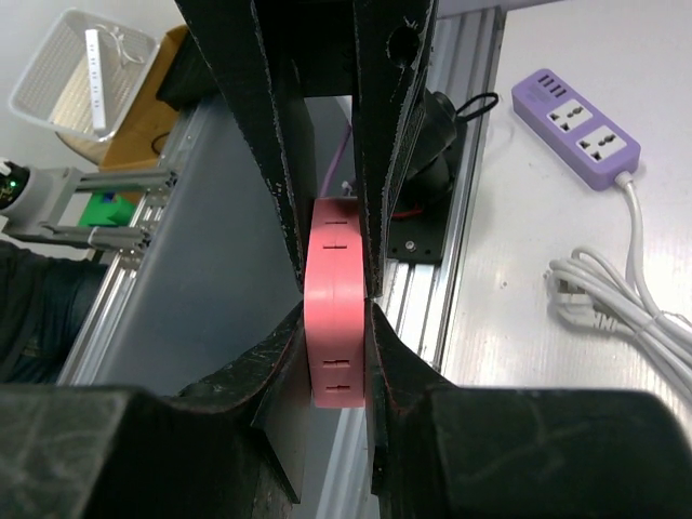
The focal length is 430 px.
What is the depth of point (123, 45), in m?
1.140
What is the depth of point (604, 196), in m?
0.430
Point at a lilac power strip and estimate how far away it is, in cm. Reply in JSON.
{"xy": [595, 146], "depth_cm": 42.4}
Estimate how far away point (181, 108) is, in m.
0.843
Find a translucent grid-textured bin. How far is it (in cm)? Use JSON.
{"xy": [51, 96], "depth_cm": 112.3}
